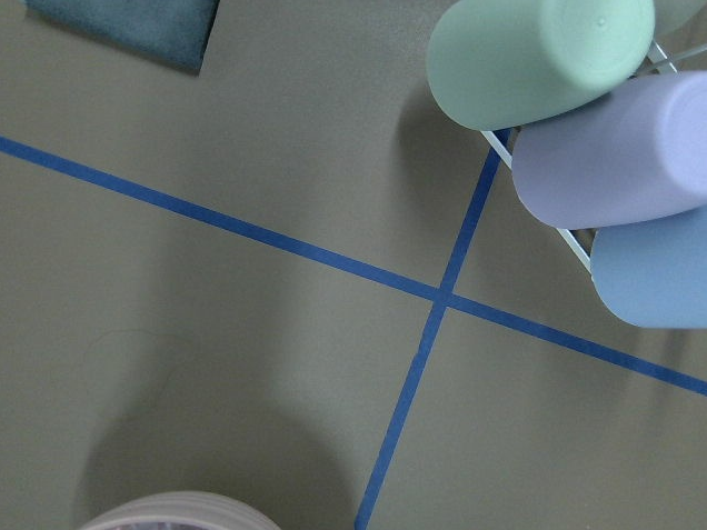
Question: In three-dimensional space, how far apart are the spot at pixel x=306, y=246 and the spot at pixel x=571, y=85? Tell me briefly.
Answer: About 0.205m apart.

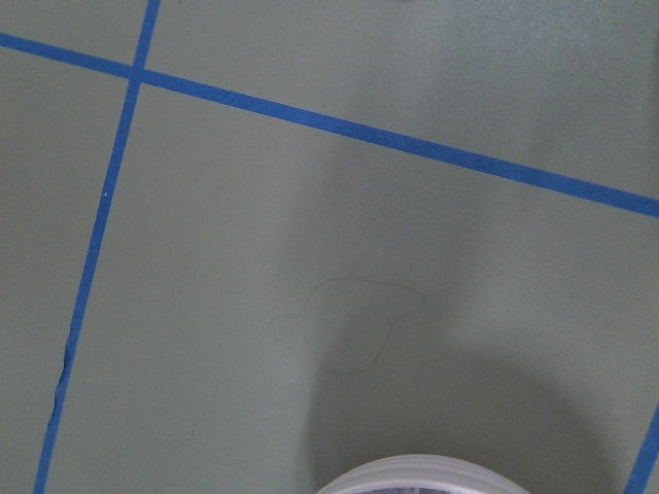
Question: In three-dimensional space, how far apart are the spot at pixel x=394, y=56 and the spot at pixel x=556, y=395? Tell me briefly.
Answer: About 0.235m apart.

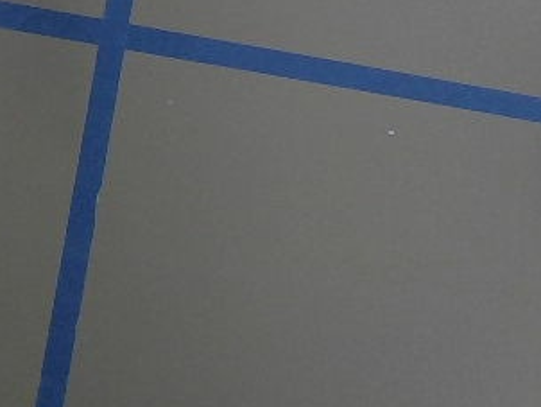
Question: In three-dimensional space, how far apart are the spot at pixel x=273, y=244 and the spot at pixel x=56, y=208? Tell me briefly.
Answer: About 0.083m apart.

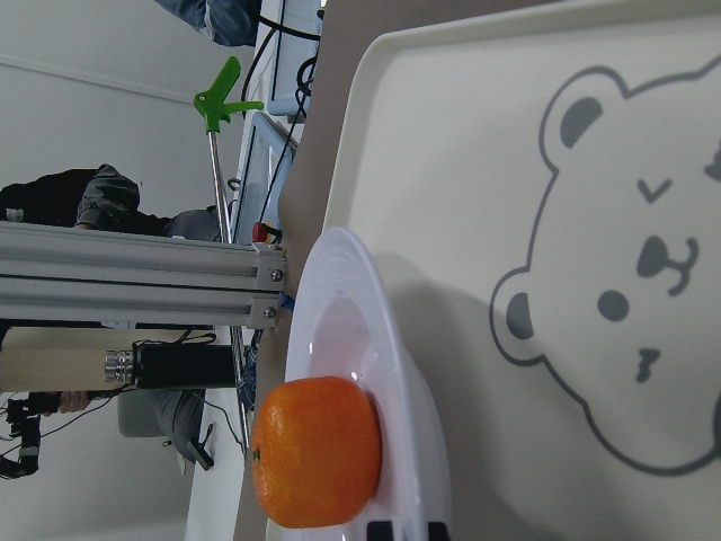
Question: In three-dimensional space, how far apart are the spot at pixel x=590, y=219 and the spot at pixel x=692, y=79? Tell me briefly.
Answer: About 0.047m apart.

